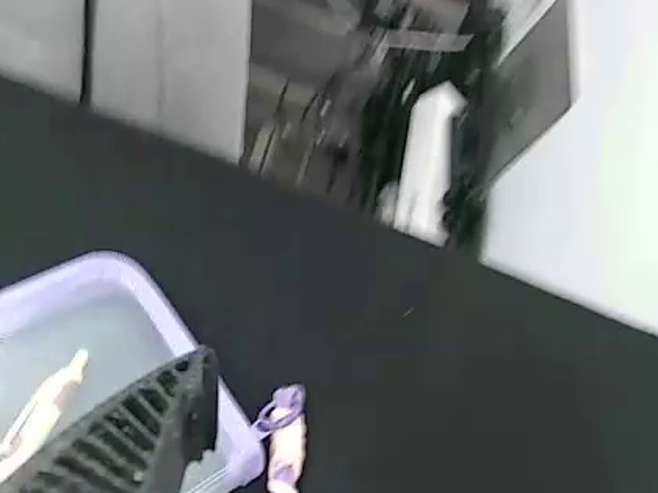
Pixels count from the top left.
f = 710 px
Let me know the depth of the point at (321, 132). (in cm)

148.0cm.

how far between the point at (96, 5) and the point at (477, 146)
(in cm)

87.5cm.

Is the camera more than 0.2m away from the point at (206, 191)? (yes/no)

Yes.

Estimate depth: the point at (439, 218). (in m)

1.167m.

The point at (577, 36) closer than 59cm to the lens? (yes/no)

No.

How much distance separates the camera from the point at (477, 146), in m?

1.252m.

